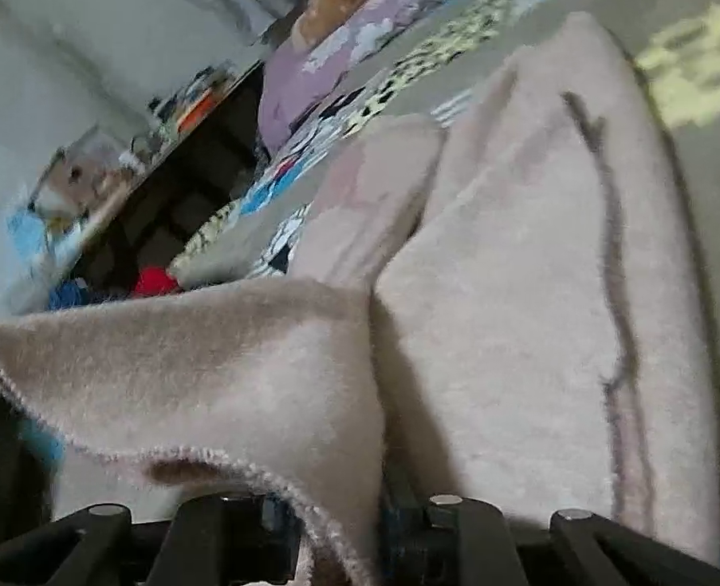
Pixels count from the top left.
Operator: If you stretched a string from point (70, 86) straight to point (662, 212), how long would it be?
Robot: 240.6 centimetres
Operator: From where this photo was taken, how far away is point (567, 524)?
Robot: 8.3 centimetres
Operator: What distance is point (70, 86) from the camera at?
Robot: 206.9 centimetres
